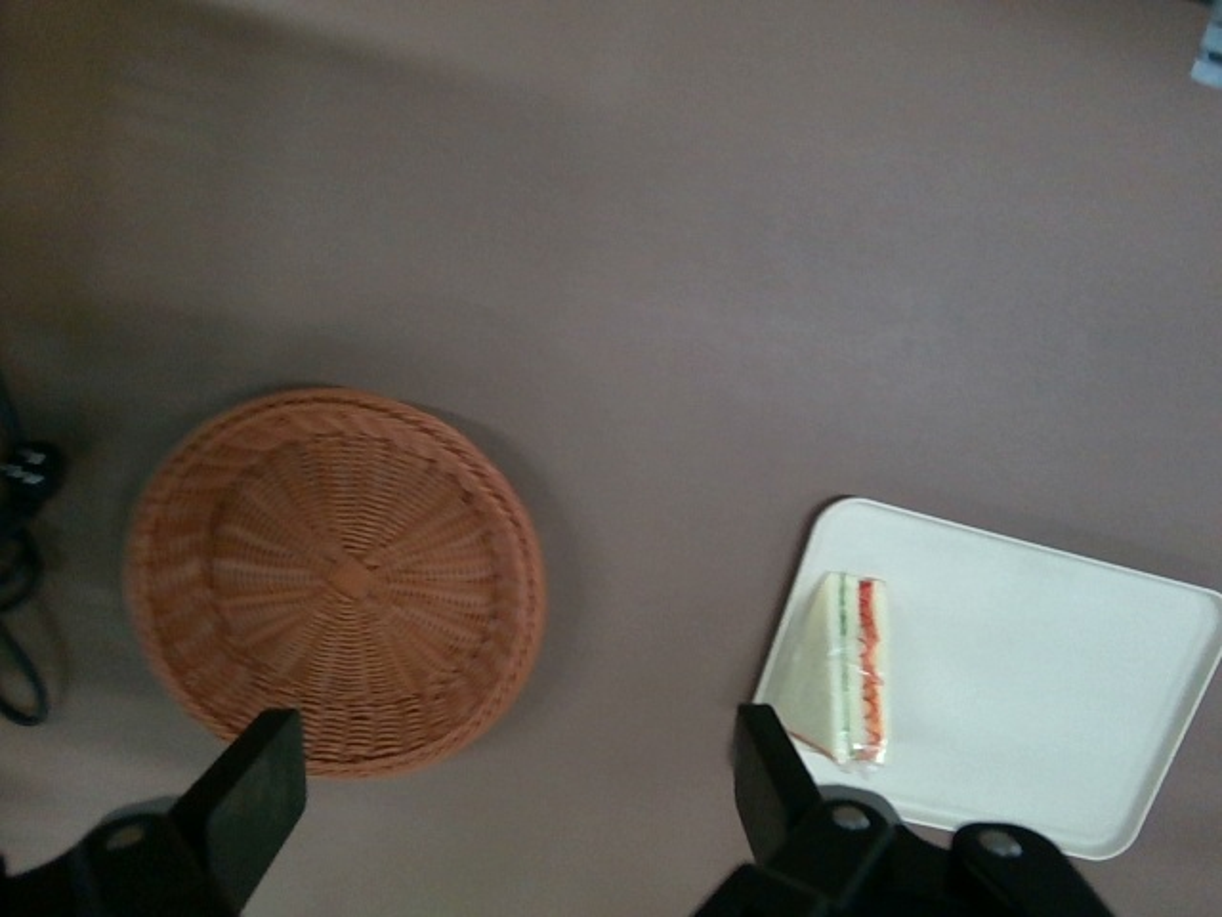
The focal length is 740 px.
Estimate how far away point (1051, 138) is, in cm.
53.8
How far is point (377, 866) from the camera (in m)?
0.638
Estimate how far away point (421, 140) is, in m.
0.516
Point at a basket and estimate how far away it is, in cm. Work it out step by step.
Location: (337, 564)
Edge pixels: (140, 506), (535, 655)
Apparent span = √((535 - 140)² + (655 - 506)²) = 422 px
Physical span ≈ 29.2 cm
Distance from the camera = focal length × physical span / apparent span = 740 × 29.2 / 422 = 51.2 cm
